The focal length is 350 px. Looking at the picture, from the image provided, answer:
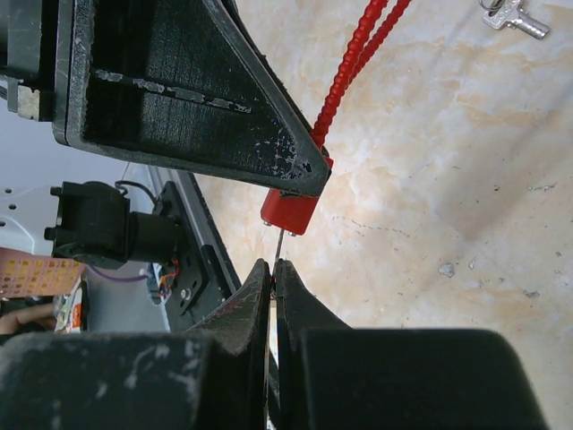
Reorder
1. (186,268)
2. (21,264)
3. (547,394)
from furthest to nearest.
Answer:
(21,264) → (186,268) → (547,394)

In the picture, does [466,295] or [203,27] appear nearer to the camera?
[203,27]

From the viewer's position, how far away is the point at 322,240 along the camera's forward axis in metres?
0.28

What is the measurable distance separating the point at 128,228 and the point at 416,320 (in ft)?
1.09

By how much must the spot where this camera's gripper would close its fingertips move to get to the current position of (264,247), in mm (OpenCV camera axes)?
(-17, 8, 189)

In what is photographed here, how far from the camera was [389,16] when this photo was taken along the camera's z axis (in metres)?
0.16

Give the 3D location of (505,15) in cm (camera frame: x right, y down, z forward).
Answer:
(12.6, -11.6, 20.0)

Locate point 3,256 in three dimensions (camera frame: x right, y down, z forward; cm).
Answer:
(-54.8, 7.5, 67.1)

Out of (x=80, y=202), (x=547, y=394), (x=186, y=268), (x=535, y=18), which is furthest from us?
(x=186, y=268)

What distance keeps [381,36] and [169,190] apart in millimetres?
411

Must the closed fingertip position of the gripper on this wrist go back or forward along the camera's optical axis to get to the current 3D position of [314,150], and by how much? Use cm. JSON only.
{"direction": "back", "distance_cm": 3.2}

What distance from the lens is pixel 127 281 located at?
57.0 centimetres

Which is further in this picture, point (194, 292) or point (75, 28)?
point (194, 292)

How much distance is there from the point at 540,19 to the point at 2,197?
44.5cm

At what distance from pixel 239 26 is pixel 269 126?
34 mm

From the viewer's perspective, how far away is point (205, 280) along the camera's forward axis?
40.0 centimetres

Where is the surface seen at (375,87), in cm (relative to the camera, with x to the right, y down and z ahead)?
(6.8, -10.0, 26.7)

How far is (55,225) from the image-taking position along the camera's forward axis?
1.153 feet

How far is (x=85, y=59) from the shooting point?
0.10 meters

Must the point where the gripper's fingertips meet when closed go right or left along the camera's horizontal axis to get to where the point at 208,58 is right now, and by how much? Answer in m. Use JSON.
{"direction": "left", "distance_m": 0.021}

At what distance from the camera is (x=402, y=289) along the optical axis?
0.738ft

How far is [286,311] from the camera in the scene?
89 millimetres

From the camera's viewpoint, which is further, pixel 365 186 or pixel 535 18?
pixel 365 186

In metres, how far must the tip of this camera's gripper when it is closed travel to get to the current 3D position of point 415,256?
0.11

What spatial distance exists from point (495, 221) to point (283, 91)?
0.14m

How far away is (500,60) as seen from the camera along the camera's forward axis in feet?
0.66
